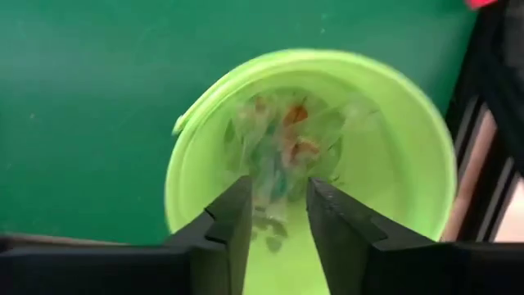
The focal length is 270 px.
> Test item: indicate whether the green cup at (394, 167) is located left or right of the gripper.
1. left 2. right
2. right
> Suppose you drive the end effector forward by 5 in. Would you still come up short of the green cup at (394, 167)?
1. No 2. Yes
1. No
